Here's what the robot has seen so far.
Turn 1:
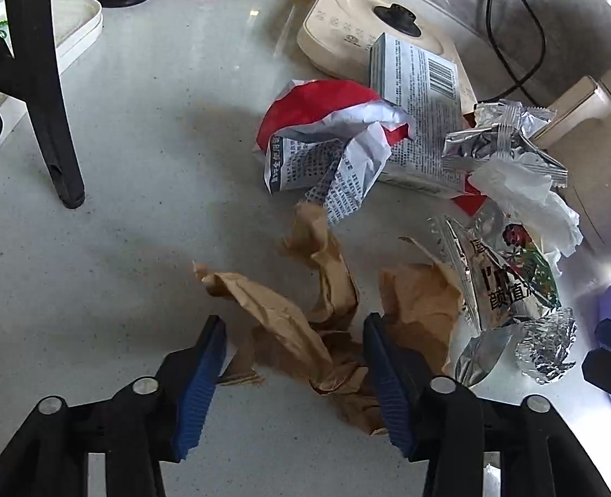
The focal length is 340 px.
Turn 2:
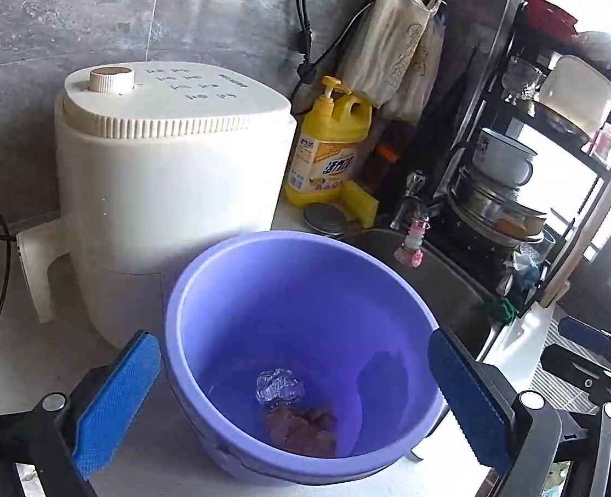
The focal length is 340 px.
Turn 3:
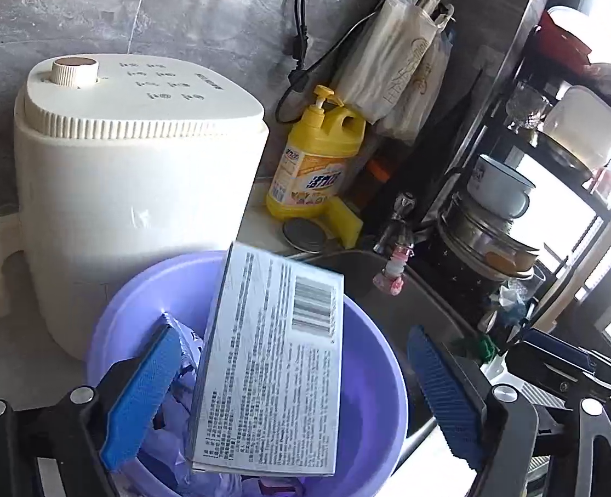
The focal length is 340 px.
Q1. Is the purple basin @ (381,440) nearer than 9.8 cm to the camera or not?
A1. No.

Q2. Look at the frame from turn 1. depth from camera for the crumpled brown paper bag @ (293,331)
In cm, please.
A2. 10.6 cm.

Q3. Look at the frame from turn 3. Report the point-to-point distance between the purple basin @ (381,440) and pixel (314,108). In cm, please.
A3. 45.1 cm.

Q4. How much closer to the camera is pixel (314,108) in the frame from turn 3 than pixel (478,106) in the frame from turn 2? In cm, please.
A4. 7.5 cm.

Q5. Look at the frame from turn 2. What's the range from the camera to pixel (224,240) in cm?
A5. 27.0 cm.

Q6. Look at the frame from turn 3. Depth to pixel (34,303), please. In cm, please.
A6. 29.3 cm.

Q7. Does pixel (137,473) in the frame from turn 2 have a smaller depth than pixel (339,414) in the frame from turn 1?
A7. No.

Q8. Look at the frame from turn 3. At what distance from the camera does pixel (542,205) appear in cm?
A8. 62.3 cm.

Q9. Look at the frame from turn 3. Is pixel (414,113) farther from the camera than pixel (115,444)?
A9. Yes.

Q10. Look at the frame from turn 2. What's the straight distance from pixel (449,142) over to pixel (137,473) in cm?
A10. 75.3 cm.

